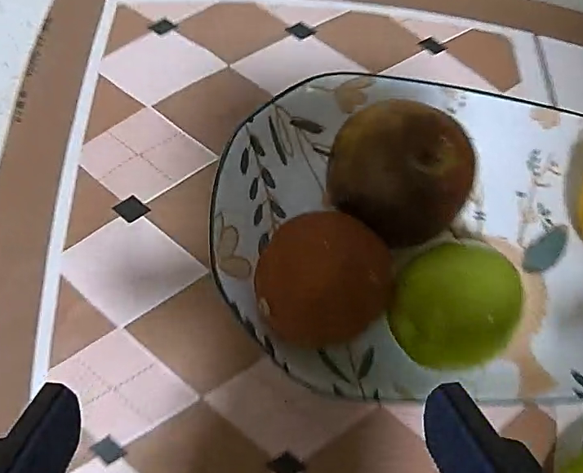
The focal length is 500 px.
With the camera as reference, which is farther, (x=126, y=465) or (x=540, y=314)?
(x=540, y=314)

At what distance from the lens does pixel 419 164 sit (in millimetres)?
191

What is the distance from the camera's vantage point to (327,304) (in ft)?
0.592

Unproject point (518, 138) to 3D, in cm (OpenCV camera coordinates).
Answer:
(12.8, -5.5, 25.7)

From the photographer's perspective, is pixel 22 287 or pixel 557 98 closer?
pixel 22 287

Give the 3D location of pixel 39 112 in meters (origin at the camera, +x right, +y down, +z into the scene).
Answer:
(-0.143, -0.073, 0.256)

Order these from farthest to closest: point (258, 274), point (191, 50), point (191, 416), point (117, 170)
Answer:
point (191, 50) > point (117, 170) > point (191, 416) > point (258, 274)

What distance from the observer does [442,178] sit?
0.631ft

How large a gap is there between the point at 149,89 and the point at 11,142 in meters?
0.086

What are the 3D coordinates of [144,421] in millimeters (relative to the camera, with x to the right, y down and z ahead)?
(-67, 86, 213)

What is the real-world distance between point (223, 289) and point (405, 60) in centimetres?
17.9

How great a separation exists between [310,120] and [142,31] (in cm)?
12.3

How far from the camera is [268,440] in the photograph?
21.6cm

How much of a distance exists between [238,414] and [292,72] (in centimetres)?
18.5

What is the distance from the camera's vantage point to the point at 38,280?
8.99 inches

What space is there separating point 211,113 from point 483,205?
0.154m

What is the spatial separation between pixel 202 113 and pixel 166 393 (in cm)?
14.7

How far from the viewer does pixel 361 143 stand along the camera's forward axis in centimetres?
19.8

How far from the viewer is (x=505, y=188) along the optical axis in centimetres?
25.6

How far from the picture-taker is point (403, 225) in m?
0.198

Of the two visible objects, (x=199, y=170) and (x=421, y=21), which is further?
(x=421, y=21)

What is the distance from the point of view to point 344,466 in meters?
0.215

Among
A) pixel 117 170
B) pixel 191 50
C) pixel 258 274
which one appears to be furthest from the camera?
pixel 191 50
